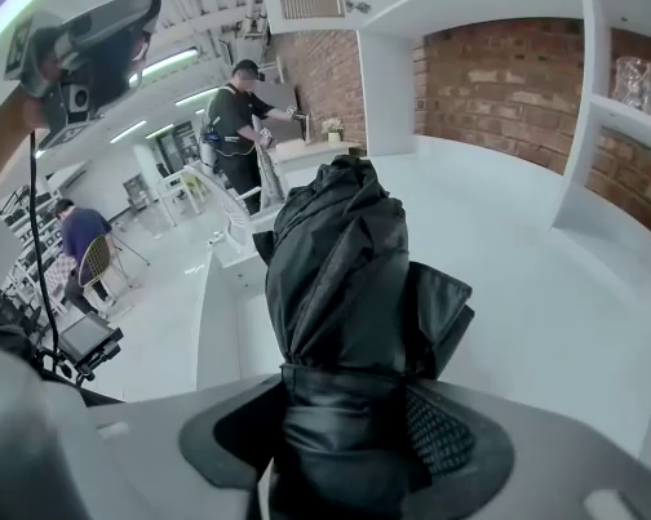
Along the camera's viewing axis, the folded black umbrella at pixel (337, 279) is 9.0 cm out.
Of the spot at (180, 208) and the spot at (327, 398), the one farther from the camera is the spot at (180, 208).
The 3D distance between the folded black umbrella at pixel (337, 279) and the spot at (460, 112) comes to 91.9 cm.
